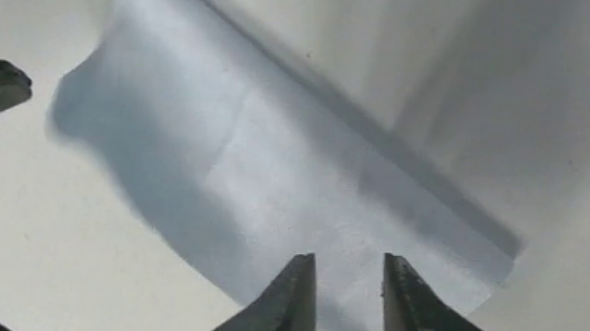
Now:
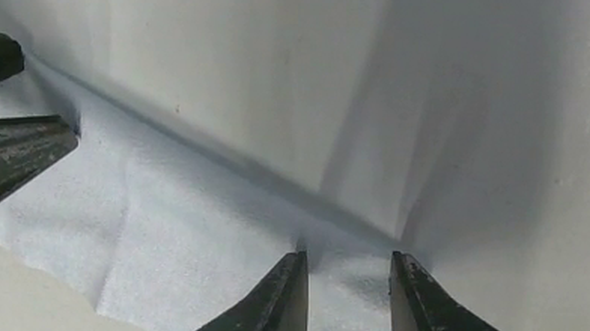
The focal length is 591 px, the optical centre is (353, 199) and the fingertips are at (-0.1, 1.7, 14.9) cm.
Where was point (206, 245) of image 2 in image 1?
[299, 189]
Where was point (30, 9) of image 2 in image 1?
out of view
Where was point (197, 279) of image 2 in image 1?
[280, 219]
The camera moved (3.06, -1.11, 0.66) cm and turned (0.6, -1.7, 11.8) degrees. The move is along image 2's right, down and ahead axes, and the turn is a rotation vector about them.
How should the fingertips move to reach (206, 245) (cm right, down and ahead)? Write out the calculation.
Same point in image 1: (299, 189)
Lens distortion: small
Corrected for the turn = (299, 189) rotated by (-0.6, 1.7, -11.8) degrees = (316, 205)
Parallax in x = 316 - 206 = 110 px
Pixels from centre = 316 - 353 = -37 px
Depth = (focal length * move right - pixels from centre * move ahead) / parallax = (591 * 3.06 - (-37) * 0.66) / 110 = (1808.46 - (-24.42)) / 110 = 1832.88 / 110 = 16.7 cm
Right of the camera = (x - centre x) * depth / focal length = (206 - 353) * 16.7 / 591 = -4.2 cm
Down from the camera = (y - centre y) * depth / focal length = (245 - 199) * 16.7 / 591 = 1.3 cm
Offset = (right, down, depth) - fingertips = (-4.2, 1.3, 16.7) - (-0.1, 1.7, 14.9) = (-4.1, -0.4, 1.8) cm
Would closing now pinch that exact spot? maybe
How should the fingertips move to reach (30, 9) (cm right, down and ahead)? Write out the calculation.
Same point in image 1: out of view, so can't triangulate
Estimated depth ~ 15.4 cm
Right of the camera = (x - centre x) * depth / focal length = (30 - 353) * 15.4 / 591 = -8.4 cm
Down from the camera = (y - centre y) * depth / focal length = (9 - 199) * 15.4 / 591 = -5.0 cm
Offset = (right, down, depth) - fingertips = (-8.4, -5.0, 15.4) - (-0.1, 1.7, 14.9) = (-8.3, -6.7, 0.5) cm
Would closing now pinch that exact spot? no
